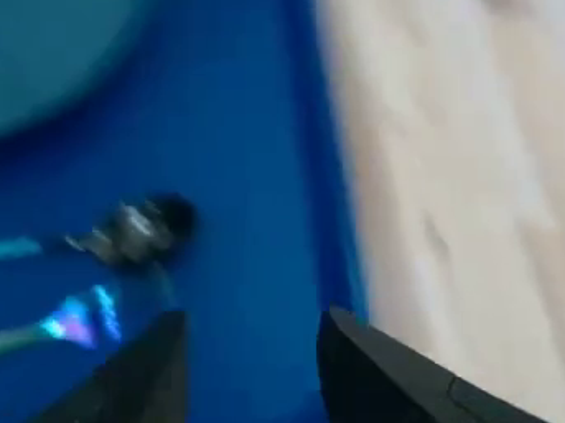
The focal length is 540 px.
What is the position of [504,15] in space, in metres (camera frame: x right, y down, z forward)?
(0.153, -0.137, 0.408)

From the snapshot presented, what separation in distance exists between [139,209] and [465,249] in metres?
0.196

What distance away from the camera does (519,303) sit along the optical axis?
0.333 m

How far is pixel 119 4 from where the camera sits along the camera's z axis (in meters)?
0.336

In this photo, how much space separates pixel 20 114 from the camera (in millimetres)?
299

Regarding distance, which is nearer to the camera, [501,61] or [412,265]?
[412,265]

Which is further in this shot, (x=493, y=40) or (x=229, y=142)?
(x=493, y=40)

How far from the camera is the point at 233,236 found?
0.318 metres

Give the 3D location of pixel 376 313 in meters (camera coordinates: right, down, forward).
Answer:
(0.053, 0.059, 0.317)

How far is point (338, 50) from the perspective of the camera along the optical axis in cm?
37.7

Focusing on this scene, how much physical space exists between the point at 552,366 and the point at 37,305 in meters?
0.296

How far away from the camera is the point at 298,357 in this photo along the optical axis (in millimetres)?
299

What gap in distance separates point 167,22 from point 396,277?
22.5 cm

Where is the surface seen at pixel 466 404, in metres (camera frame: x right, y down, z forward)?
(0.023, 0.024, 0.069)

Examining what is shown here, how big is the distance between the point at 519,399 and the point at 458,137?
0.534ft

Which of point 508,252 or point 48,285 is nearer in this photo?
point 48,285

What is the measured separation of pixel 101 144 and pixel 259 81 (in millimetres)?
111

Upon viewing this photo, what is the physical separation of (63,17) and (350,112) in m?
0.199

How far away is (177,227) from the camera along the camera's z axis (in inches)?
11.42

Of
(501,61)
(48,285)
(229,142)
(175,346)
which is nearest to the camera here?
(175,346)

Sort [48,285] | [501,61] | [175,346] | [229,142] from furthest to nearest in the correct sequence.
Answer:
[501,61], [229,142], [48,285], [175,346]

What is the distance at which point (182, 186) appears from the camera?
1.062 feet

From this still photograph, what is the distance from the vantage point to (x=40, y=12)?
0.343 m
